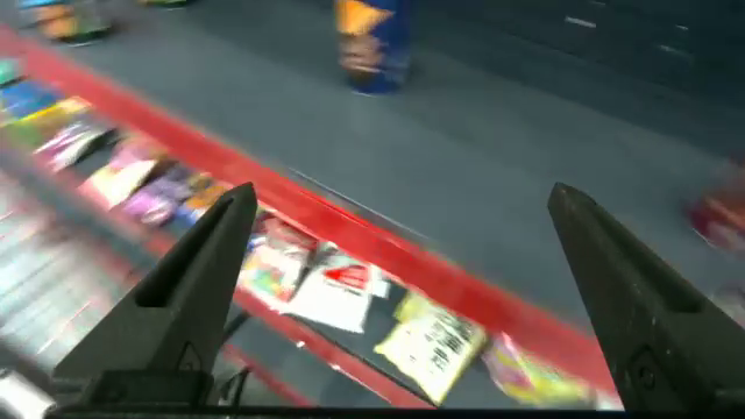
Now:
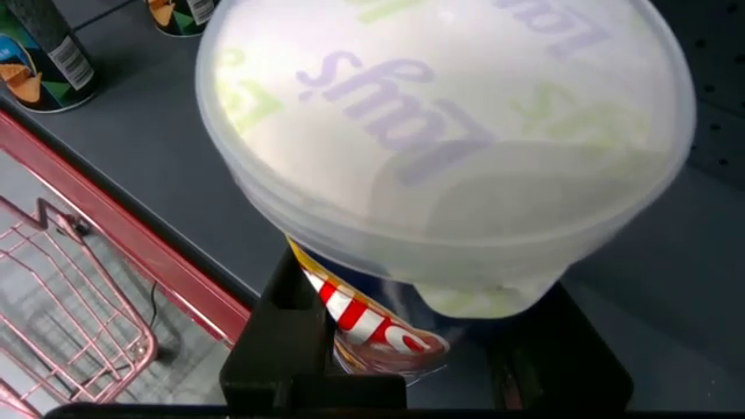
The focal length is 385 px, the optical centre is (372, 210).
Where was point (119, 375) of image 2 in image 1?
hidden
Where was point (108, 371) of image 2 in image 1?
hidden
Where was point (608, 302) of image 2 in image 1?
[427, 129]
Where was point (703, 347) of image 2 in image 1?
[480, 147]
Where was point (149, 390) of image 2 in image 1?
hidden
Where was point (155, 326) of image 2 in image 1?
hidden
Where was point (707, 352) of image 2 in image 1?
[482, 148]
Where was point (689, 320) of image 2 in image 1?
[475, 136]
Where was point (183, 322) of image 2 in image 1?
hidden
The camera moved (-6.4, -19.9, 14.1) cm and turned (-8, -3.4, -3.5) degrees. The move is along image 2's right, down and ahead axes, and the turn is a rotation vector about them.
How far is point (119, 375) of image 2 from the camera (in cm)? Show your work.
Match in image 1: hidden, so can't triangulate
Depth ≈ 99.6 cm
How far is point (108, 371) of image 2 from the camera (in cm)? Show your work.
Match in image 1: hidden, so can't triangulate
Depth ≈ 99.9 cm
